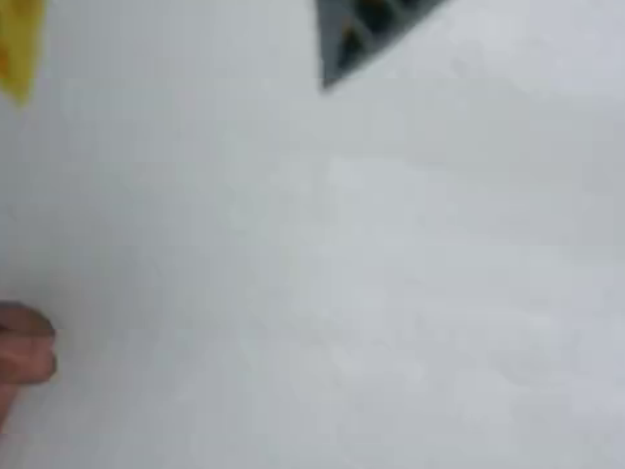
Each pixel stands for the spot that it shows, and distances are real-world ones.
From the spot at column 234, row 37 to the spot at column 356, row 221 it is 10 centimeters.
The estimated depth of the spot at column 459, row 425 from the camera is 24 centimeters.
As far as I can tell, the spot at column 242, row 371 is 24 centimeters from the camera.
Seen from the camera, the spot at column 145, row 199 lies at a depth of 26 centimeters.
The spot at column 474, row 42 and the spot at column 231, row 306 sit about 16 centimeters from each other.
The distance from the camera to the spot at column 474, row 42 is 27 centimeters.
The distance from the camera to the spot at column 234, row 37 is 27 centimeters.
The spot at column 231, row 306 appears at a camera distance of 25 centimeters.
